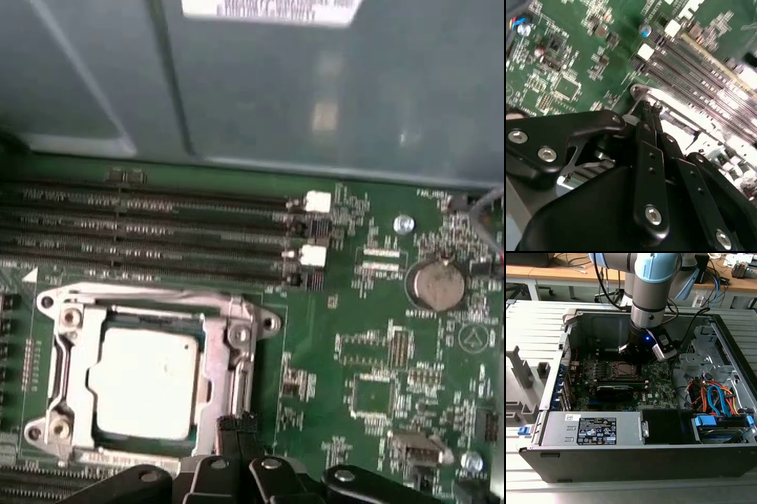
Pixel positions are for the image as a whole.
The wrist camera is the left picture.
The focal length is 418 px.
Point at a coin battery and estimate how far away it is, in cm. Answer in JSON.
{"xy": [434, 283], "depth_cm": 16.6}
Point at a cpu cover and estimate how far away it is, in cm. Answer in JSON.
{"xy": [81, 364], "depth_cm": 17.0}
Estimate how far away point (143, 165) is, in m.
0.178
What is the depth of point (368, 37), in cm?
7.8
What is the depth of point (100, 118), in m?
0.140
